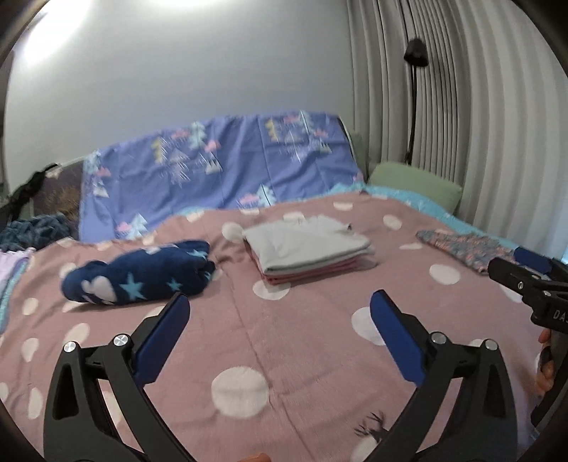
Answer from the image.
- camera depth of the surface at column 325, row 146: 1110 mm
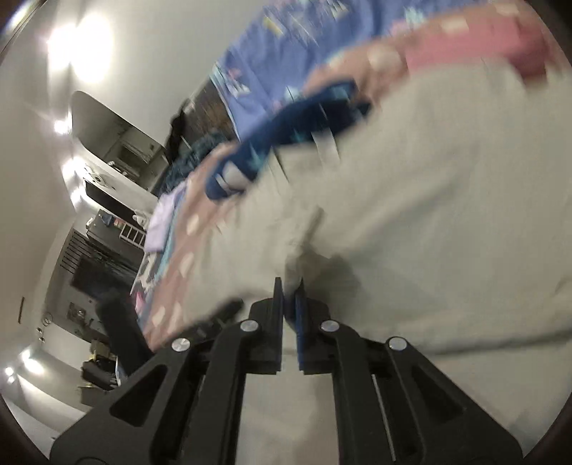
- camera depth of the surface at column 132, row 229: 3523 mm
